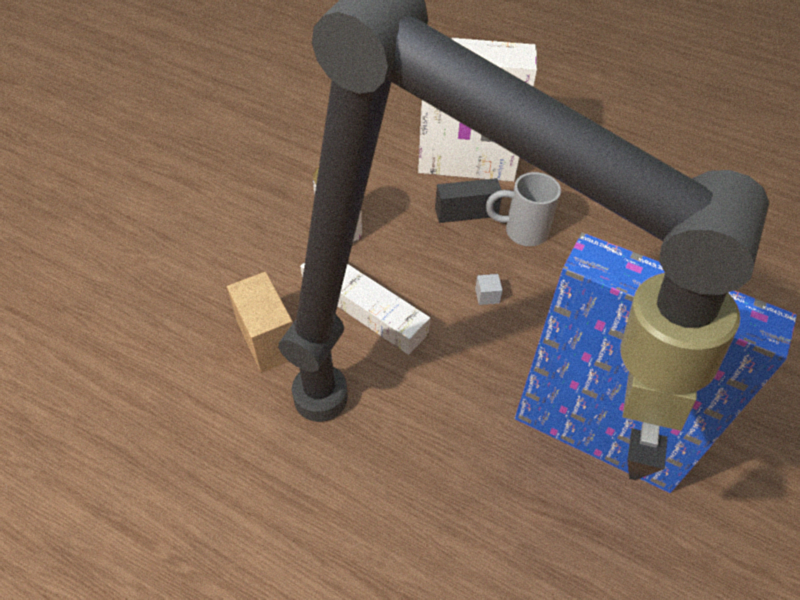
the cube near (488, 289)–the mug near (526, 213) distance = 133 mm
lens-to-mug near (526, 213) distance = 988 mm
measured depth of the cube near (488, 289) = 947 mm
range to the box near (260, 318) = 843 mm
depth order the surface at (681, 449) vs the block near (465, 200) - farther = the block near (465, 200)
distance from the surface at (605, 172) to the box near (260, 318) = 541 mm
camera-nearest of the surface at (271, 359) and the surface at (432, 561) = the surface at (432, 561)
